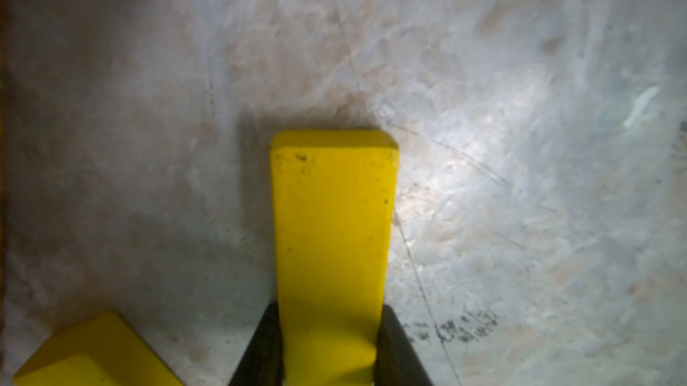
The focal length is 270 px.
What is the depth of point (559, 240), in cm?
8.9
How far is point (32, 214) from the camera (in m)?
0.080
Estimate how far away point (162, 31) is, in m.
0.064
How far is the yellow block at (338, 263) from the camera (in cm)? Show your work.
Physical size ≈ 2.8 cm
Endpoints: (276, 263), (386, 263)
Size in pixels = 386 − 276 = 110 px
Distance from the camera = focal length × physical size / size in pixels = 270 × 2.8 / 110 = 6.9 cm
